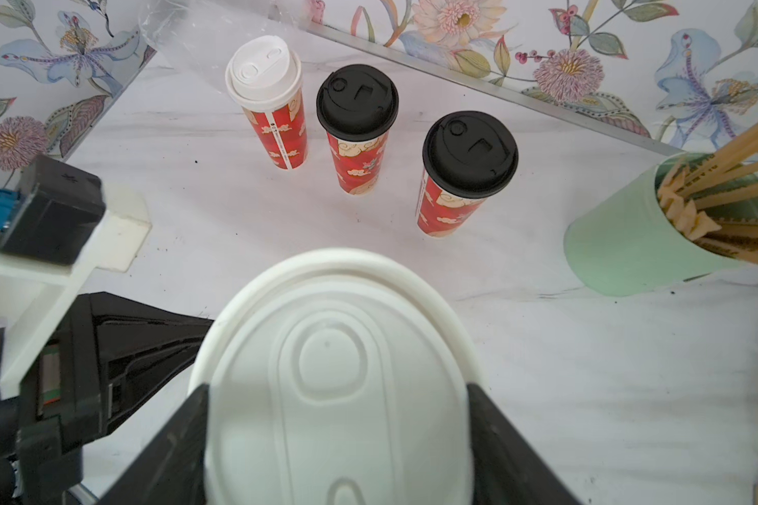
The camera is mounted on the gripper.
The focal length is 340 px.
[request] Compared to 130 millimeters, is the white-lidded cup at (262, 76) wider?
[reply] nope
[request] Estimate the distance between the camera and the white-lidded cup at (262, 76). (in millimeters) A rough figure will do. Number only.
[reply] 371
